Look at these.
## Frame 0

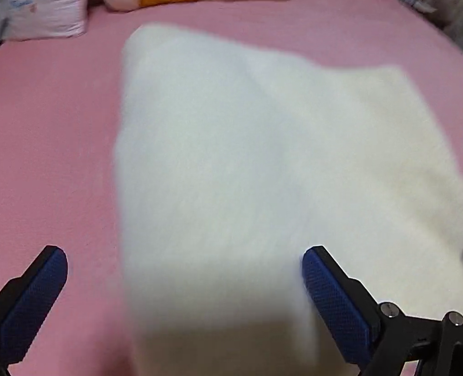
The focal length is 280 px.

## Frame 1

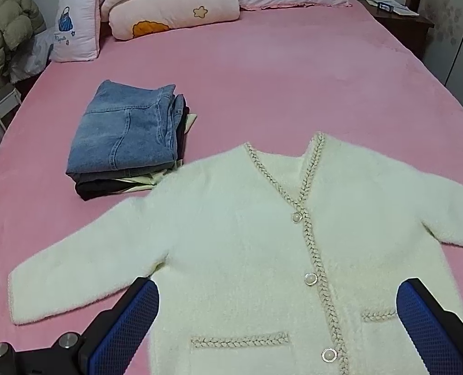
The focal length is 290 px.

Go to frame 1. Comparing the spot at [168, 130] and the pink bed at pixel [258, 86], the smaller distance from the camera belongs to the spot at [168, 130].
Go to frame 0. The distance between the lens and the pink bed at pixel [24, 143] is 369 mm.
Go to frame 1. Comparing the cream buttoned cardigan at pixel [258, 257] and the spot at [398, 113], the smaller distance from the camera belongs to the cream buttoned cardigan at pixel [258, 257].
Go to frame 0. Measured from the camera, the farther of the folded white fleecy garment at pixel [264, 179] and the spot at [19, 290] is the folded white fleecy garment at pixel [264, 179].
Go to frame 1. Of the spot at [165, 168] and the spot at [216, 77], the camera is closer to the spot at [165, 168].
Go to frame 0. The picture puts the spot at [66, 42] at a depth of 602 mm.
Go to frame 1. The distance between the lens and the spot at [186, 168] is 611 mm.
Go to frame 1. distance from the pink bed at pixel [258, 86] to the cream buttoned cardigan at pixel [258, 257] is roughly 541 mm
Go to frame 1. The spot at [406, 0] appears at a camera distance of 1533 mm.
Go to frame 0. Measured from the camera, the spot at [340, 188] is 182 mm away.
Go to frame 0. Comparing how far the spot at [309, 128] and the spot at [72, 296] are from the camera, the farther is the spot at [72, 296].
